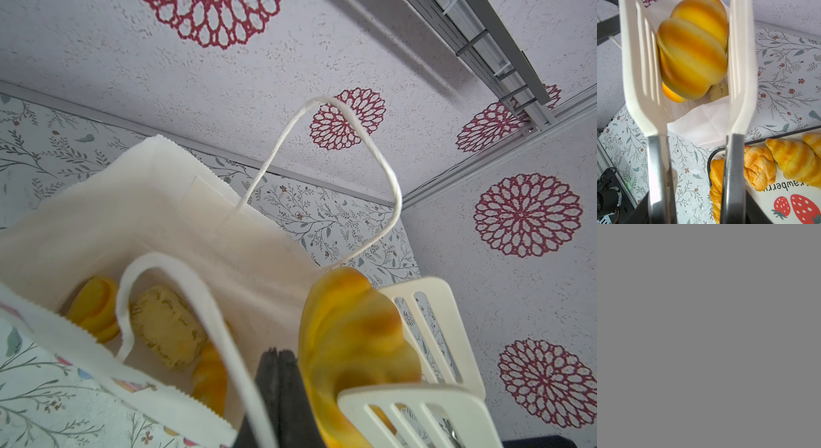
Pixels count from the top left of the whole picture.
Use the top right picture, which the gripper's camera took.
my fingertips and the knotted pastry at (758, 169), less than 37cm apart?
Yep.
